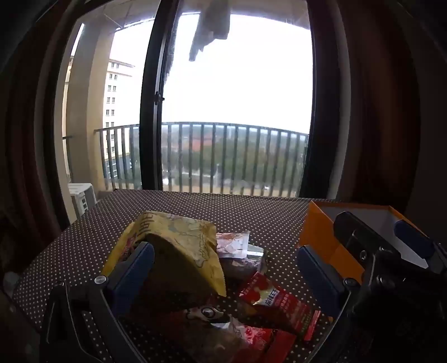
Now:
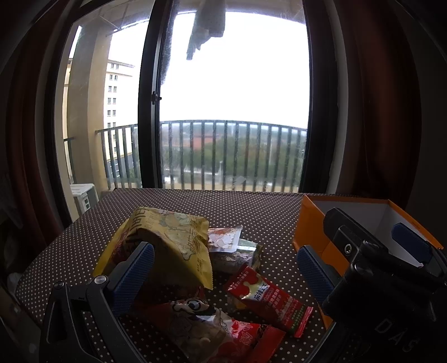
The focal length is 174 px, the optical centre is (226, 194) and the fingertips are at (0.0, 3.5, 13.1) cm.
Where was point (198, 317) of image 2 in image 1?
[212, 325]
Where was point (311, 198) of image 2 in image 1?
[316, 203]
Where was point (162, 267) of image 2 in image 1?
[173, 274]
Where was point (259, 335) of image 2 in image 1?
[271, 340]
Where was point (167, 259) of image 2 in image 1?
[177, 265]
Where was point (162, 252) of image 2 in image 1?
[171, 258]
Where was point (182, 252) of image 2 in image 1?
[195, 259]
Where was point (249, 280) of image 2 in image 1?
[259, 285]
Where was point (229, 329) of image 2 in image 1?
[243, 335]
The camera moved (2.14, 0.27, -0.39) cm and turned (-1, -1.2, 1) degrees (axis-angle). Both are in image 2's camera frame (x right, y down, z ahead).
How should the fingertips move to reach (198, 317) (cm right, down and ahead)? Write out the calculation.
Same point in image 1: (212, 325)
Lens distortion: too large to triangulate
Estimated depth ≈ 14.9 cm
Right of the camera ≈ -3.0 cm
Down from the camera ≈ 13.1 cm
Offset = (right, down, depth) - fingertips = (-3.0, 13.1, 14.9) - (0.0, 3.5, 13.1) = (-3.0, 9.6, 1.8) cm
Would closing now pinch that exact spot? no
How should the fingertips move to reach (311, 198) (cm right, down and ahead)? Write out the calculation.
Same point in image 1: (316, 203)
Lens distortion: too large to triangulate
Estimated depth ≈ 31.6 cm
Right of the camera ≈ 16.8 cm
Down from the camera ≈ 0.8 cm
Offset = (right, down, depth) - fingertips = (16.8, 0.8, 31.6) - (0.0, 3.5, 13.1) = (16.8, -2.7, 18.5) cm
Would closing now pinch that exact spot? no
